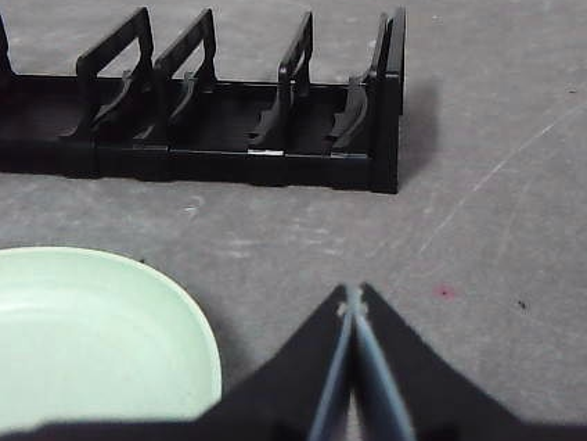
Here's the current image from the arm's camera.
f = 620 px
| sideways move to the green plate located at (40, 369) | 13 centimetres left. |
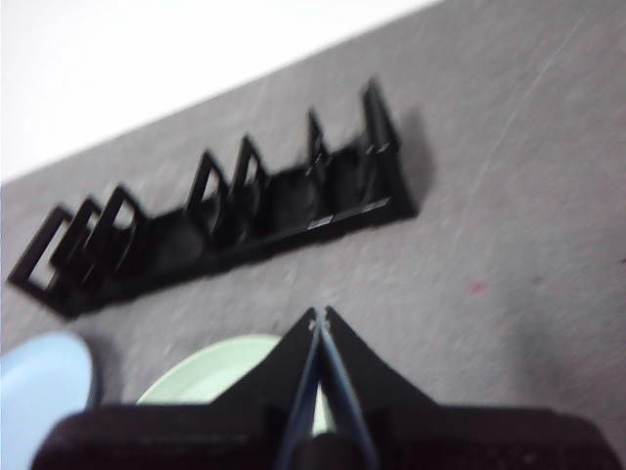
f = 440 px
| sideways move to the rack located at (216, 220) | 10 centimetres left. |
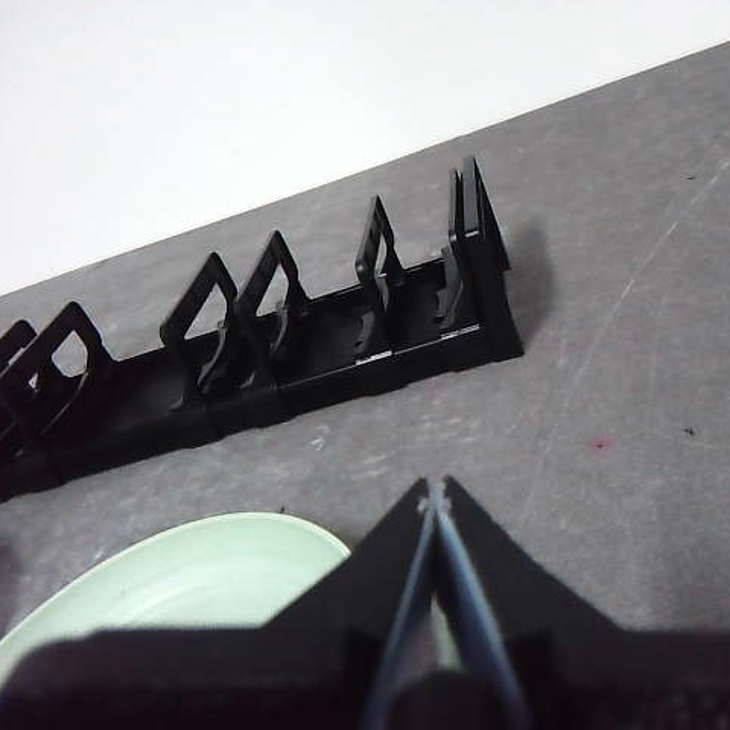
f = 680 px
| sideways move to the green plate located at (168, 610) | 12 centimetres left. |
